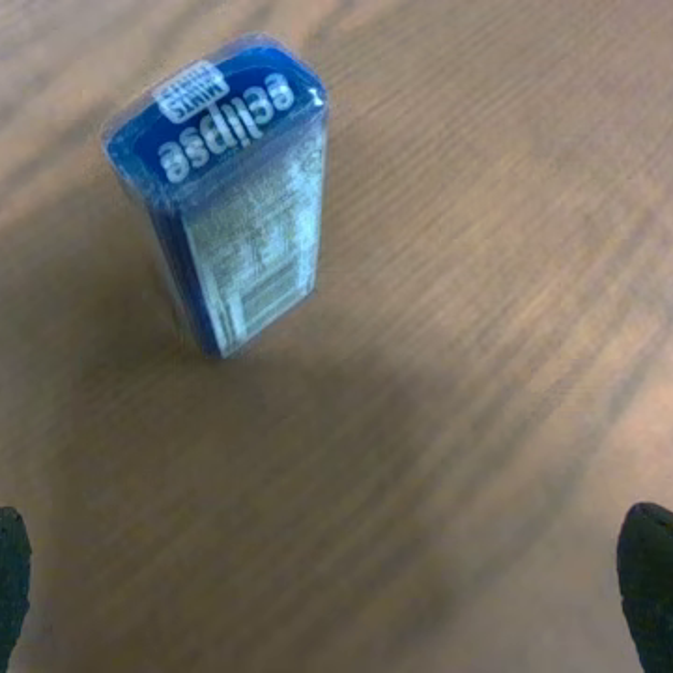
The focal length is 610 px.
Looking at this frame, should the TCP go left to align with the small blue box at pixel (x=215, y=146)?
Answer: yes
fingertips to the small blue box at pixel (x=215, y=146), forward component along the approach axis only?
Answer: 37 mm
